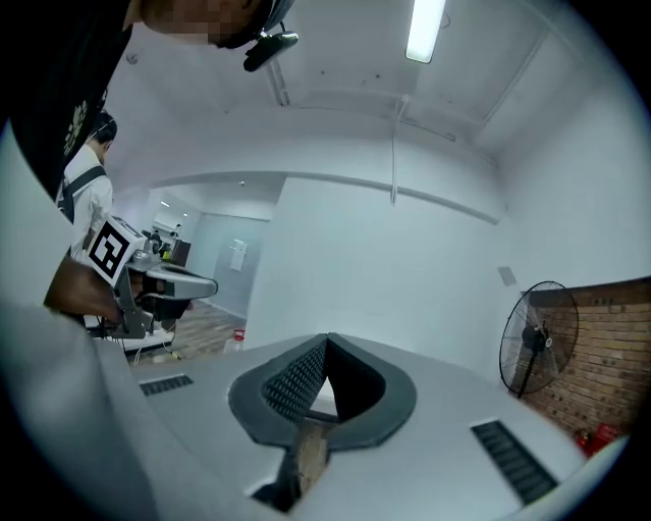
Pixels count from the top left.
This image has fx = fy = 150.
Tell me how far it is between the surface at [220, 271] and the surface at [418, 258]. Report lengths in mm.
approx. 4050 millimetres
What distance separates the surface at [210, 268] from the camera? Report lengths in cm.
approx. 342.8 centimetres
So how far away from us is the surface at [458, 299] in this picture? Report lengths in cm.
approx. 106.8 centimetres
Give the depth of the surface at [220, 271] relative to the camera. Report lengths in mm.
approx. 3390 millimetres
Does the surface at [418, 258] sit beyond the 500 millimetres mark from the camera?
yes
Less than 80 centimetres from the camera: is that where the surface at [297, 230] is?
no
